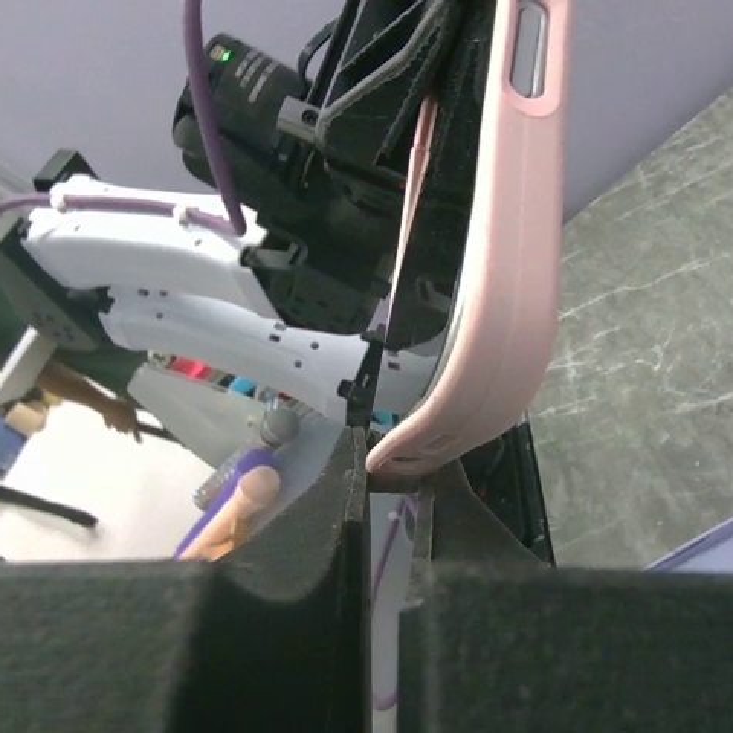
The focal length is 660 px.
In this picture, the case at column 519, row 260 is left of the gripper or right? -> Right, no doubt.
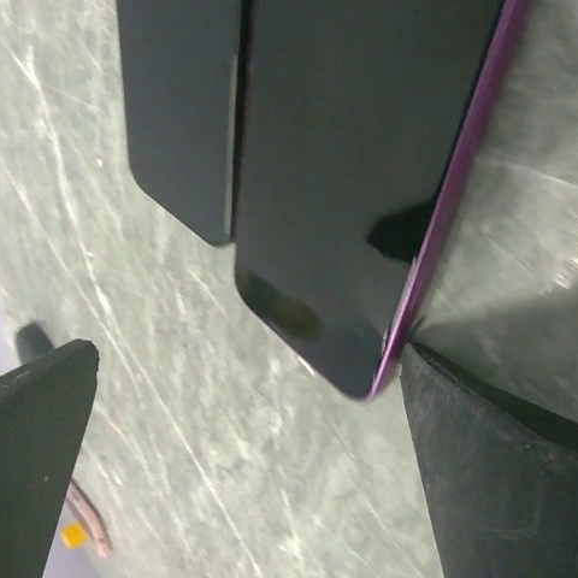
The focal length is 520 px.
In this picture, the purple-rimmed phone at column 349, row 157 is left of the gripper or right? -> Right, no doubt.
